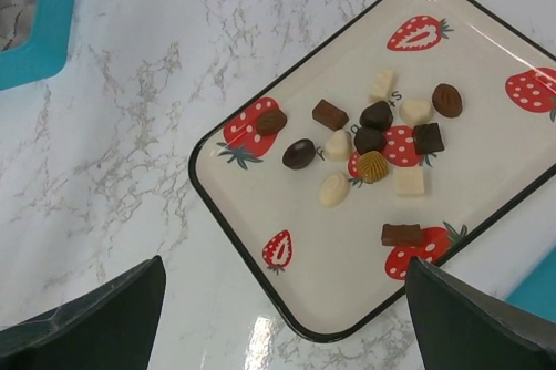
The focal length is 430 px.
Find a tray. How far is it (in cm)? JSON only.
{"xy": [467, 49], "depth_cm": 44.8}
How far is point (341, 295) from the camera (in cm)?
40.0
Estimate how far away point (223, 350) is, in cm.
41.5
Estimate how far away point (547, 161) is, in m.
0.39
